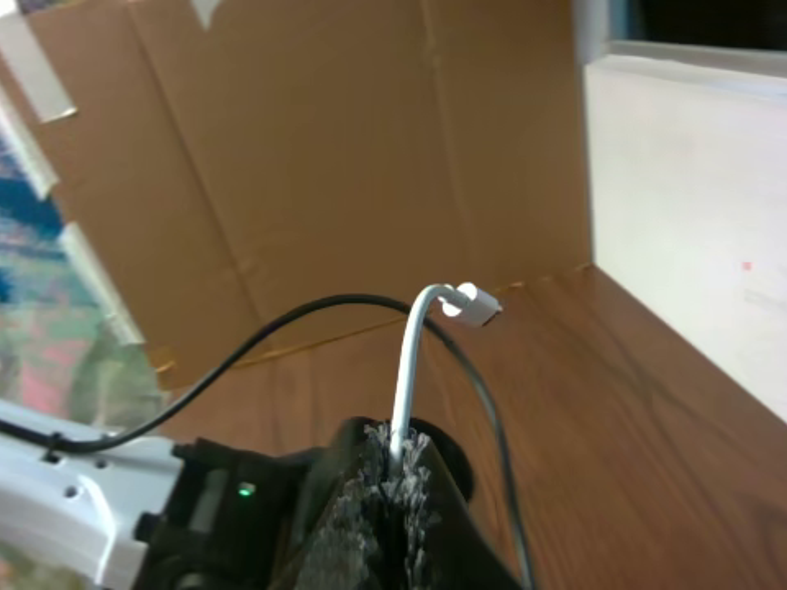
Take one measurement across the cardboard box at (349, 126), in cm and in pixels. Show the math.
Physical span ≈ 80.2 cm
Edge pixels: (64, 212), (573, 59)
Span in pixels = √((573 - 64)² + (212 - 59)²) = 531 px
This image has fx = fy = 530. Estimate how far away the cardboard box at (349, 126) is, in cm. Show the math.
Distance from the camera = focal length · physical span / span in pixels = 530 · 80.2 / 531 = 80.0 cm
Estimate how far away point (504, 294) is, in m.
0.962
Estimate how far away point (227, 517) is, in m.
0.271
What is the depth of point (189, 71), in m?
0.733
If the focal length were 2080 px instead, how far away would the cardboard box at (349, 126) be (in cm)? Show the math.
Distance from the camera = focal length · physical span / span in pixels = 2080 · 80.2 / 531 = 314.2 cm
